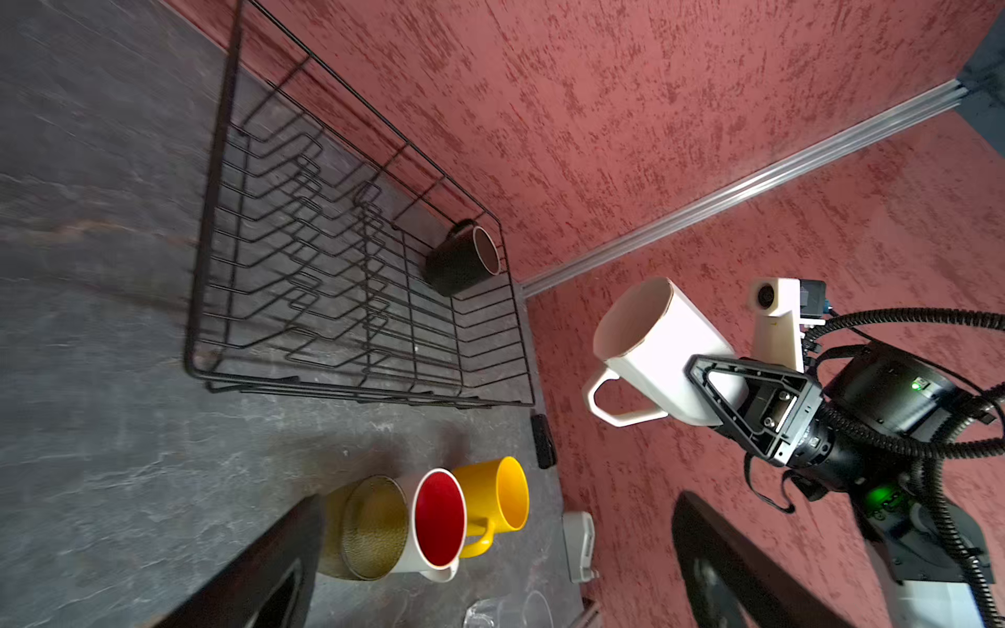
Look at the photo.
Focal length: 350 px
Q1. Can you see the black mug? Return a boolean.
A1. true

